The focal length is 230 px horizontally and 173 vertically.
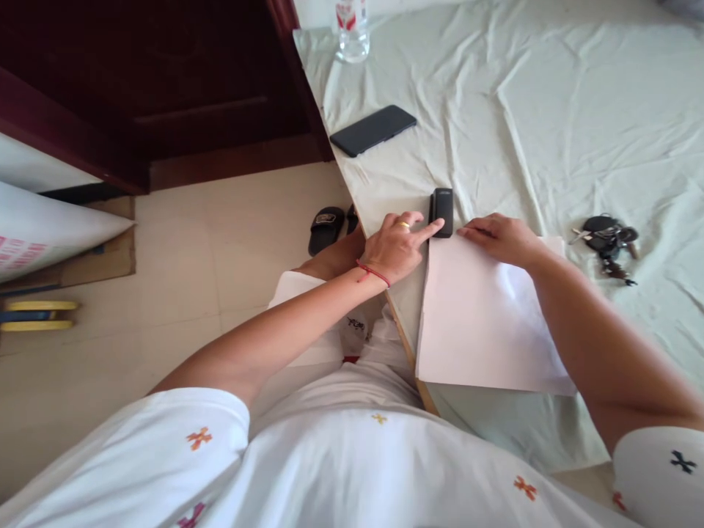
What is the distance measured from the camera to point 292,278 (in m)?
0.493

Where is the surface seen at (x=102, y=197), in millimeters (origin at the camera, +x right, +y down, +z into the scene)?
(-1181, -412, 1175)

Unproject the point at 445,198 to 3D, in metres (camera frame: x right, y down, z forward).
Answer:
(0.150, -0.138, 0.362)

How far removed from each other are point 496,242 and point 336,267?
0.341 m

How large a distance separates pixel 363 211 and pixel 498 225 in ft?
0.706

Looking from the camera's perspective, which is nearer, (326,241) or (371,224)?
(371,224)

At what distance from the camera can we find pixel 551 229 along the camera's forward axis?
1.210 feet

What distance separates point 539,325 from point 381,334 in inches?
11.41

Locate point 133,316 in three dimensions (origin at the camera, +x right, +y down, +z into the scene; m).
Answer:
(-0.928, 0.296, 1.033)

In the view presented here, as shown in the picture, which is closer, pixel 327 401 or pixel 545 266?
pixel 545 266

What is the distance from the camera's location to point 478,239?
0.328 metres

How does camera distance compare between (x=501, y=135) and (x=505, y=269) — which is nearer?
(x=505, y=269)

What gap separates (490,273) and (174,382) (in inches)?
16.39

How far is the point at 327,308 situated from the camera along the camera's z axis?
275 mm

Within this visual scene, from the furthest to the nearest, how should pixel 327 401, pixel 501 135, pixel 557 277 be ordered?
pixel 501 135 > pixel 327 401 > pixel 557 277

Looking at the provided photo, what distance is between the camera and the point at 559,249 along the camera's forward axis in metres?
0.337

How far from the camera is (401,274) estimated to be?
31.0 cm

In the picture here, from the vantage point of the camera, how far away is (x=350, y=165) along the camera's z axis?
43.8 centimetres

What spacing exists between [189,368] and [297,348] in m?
0.100

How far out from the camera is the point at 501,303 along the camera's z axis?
1.108 feet

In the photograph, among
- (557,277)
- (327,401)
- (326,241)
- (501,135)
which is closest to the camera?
(557,277)

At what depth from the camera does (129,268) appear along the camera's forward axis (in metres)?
1.090

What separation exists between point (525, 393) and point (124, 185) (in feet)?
5.487
